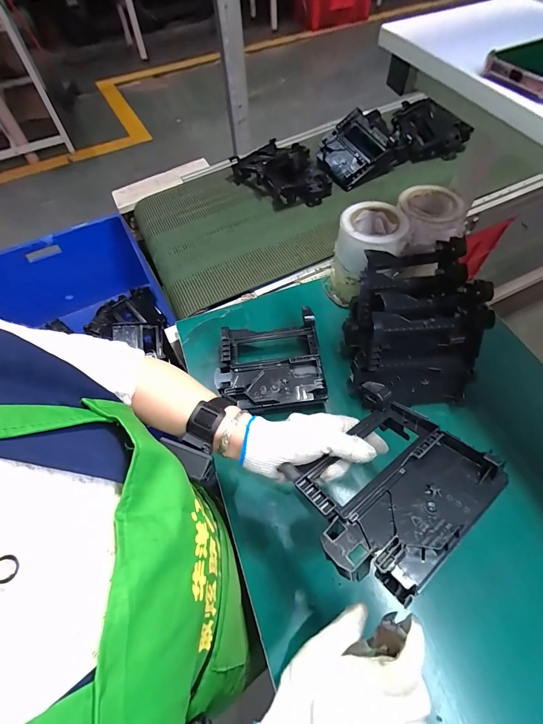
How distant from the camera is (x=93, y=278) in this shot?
1.265 m

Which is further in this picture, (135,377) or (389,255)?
(389,255)

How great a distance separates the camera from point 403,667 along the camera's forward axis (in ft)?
0.914

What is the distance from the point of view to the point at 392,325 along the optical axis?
477 mm

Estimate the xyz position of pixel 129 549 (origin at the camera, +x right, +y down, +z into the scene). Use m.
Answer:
(-0.096, 0.126, 0.223)

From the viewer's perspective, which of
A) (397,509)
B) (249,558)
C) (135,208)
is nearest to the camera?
(397,509)

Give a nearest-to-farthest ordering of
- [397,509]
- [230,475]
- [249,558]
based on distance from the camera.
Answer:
[397,509] < [249,558] < [230,475]

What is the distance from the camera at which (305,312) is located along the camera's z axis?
58.8cm

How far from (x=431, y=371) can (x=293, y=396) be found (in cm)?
21.6

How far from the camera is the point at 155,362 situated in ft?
1.403

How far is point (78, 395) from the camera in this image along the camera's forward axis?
0.916 ft

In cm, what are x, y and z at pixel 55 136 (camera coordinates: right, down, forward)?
(-141.6, -147.7, 217.4)

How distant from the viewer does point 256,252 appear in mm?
795

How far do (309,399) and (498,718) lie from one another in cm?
42.0

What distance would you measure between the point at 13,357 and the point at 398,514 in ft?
1.120

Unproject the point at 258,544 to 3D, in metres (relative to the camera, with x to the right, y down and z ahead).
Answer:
(-0.018, 0.253, 0.460)

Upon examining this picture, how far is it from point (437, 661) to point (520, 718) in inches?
3.52

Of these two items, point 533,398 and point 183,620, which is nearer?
point 183,620

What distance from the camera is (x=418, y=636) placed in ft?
0.972

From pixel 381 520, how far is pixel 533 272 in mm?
1607

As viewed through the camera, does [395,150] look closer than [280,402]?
No

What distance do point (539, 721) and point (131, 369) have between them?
0.605m

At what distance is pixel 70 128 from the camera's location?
2.155m
